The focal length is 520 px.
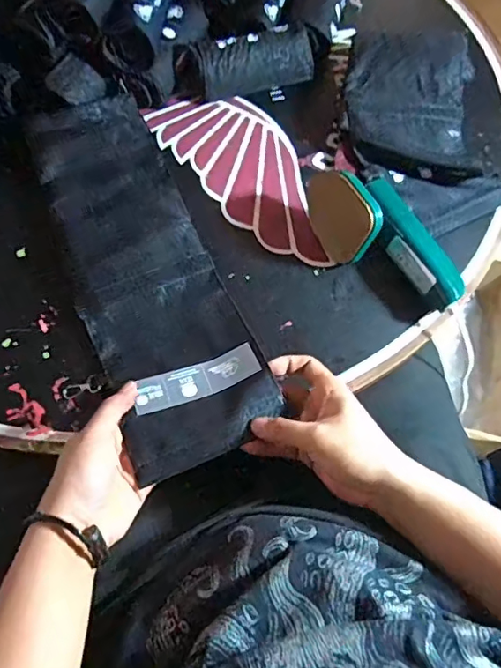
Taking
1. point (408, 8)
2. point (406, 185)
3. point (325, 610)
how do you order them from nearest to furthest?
point (325, 610), point (406, 185), point (408, 8)

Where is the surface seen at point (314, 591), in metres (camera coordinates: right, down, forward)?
(0.041, 0.167, 0.337)

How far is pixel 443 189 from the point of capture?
23.63 inches

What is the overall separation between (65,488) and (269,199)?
383 millimetres

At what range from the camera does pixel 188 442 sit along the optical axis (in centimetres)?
44.4

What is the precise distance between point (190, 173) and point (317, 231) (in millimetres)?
166

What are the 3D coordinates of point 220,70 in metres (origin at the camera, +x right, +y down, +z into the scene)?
(-0.037, -0.319, 0.629)

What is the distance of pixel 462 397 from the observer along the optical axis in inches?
40.39

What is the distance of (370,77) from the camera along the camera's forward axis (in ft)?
2.070

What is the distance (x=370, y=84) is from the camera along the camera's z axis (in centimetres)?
63.0

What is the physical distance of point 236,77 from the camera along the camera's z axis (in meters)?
0.636

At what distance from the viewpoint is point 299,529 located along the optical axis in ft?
1.238

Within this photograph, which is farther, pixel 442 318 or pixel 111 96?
pixel 111 96

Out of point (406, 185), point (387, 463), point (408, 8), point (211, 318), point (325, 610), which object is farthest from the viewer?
point (408, 8)

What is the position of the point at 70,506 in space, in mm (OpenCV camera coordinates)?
(-127, 121, 366)

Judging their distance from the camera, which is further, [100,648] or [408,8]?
[408,8]

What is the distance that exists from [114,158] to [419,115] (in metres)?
0.361

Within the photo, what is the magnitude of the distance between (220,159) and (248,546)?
0.442 metres

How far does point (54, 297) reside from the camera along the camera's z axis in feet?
1.744

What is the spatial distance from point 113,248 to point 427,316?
1.092 ft

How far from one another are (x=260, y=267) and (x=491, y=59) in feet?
1.615

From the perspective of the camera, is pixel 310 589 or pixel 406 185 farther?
pixel 406 185

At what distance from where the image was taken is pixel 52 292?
1.753 ft
